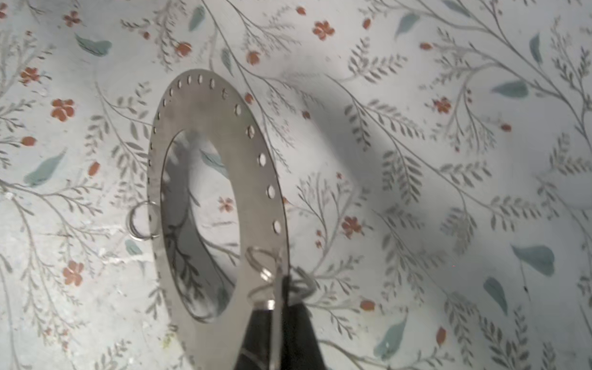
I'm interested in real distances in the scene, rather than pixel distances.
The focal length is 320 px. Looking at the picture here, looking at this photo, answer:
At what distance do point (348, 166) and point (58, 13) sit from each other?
24.4cm

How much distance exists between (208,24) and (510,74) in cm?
24.4

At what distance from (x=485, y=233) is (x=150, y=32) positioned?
281 mm

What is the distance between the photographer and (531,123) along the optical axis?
0.256m

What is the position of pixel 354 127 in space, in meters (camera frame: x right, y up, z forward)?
(0.042, 0.041, 0.239)

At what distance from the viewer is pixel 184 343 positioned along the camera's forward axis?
18.9 centimetres

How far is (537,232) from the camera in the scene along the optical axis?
24.5cm

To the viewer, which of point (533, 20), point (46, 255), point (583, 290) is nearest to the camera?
point (46, 255)

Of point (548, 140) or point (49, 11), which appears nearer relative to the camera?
point (49, 11)

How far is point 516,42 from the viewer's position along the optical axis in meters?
0.263

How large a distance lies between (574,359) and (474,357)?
6.8 centimetres

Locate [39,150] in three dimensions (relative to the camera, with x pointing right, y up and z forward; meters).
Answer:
(-0.175, 0.023, 0.211)

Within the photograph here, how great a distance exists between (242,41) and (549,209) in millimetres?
256

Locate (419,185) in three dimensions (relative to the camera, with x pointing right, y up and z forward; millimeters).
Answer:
(88, 2, 239)

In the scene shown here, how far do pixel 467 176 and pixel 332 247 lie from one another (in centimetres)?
11.3

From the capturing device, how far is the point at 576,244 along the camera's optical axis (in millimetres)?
247

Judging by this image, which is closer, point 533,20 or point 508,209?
point 508,209

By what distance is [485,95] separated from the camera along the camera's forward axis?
10.00 inches

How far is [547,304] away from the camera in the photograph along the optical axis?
0.240m

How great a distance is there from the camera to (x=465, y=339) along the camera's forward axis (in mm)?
231

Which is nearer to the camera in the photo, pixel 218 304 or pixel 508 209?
pixel 218 304

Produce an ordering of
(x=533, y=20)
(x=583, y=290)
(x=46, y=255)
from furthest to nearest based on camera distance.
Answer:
(x=533, y=20), (x=583, y=290), (x=46, y=255)

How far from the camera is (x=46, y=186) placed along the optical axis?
21.0 cm
